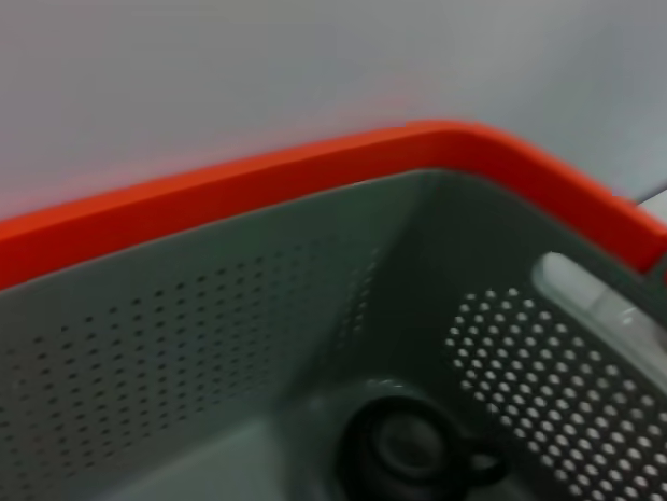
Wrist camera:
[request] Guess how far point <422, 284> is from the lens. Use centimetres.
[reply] approximately 37.5 cm
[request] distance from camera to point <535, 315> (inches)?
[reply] approximately 13.5 in
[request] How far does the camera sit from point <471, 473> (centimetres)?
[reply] approximately 38.6 cm
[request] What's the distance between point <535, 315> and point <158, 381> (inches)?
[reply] approximately 7.6 in
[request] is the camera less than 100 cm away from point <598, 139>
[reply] yes
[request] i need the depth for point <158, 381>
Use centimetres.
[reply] approximately 32.1 cm
